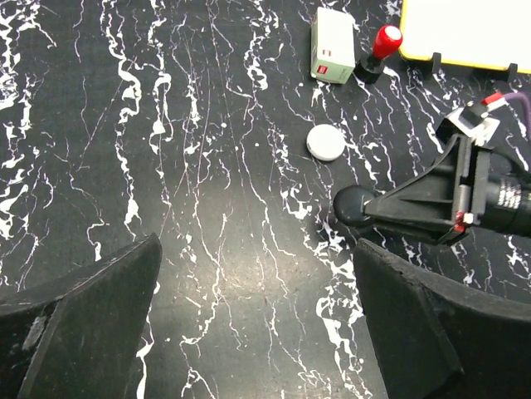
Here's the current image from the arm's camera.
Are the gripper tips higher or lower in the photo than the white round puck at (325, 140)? lower
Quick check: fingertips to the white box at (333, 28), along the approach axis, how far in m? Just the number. 0.413
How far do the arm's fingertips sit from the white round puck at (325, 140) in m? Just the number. 0.296
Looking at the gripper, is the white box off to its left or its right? right
